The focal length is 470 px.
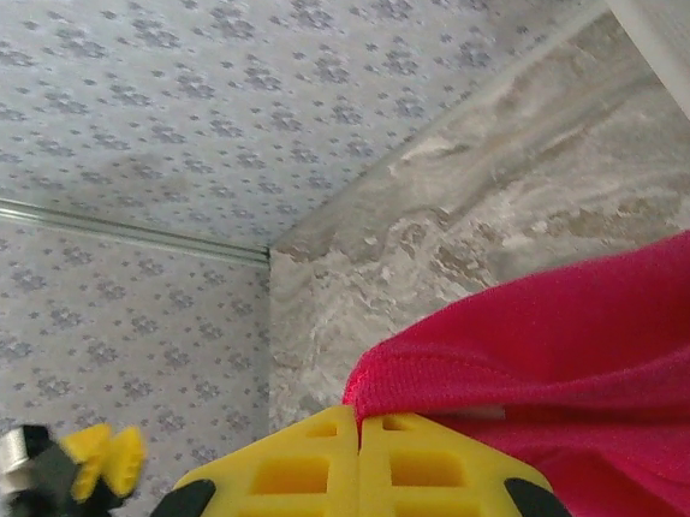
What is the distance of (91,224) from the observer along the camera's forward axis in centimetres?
87.9

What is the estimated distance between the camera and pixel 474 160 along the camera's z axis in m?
0.573

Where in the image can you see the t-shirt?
[569, 370]

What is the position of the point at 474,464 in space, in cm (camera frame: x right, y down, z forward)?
(1.9, 3.0, 6.7)

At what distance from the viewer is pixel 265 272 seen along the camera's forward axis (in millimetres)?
1080

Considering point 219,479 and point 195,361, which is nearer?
point 219,479

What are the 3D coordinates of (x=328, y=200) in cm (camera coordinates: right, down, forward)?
(-2.9, -10.7, 85.8)

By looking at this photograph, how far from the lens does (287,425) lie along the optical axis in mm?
828

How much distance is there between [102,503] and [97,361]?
41.2cm

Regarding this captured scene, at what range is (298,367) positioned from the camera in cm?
83.1

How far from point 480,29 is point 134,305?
2.454ft

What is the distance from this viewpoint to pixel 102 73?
1.838ft

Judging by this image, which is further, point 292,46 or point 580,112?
point 292,46

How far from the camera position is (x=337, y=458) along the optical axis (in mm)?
70

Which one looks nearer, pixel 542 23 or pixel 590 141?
pixel 590 141

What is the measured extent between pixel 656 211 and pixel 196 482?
0.440m

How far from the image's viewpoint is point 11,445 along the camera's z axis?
48.2 cm

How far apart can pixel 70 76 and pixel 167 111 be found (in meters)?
0.116
